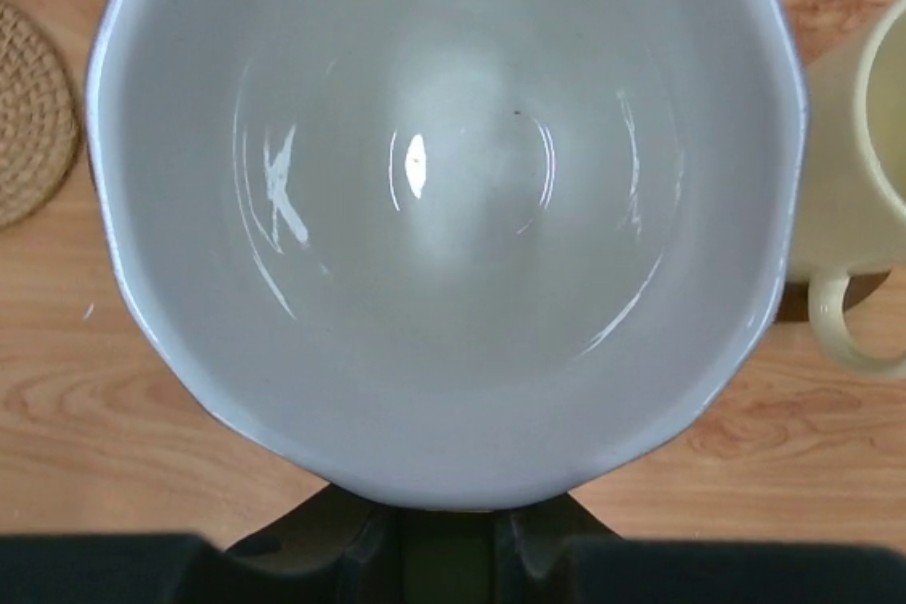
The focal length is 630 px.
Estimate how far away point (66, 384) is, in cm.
25.2
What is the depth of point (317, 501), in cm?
9.2
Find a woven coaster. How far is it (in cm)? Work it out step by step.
Position in the image: (24, 105)
Opposite edges: (26, 18), (26, 216)
Apparent size = 216 - 18 = 198 px
Actual size ≈ 7.8 cm
Distance = focal length · actual size / apparent size = 630 · 7.8 / 198 = 24.8 cm
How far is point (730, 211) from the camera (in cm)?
8.6
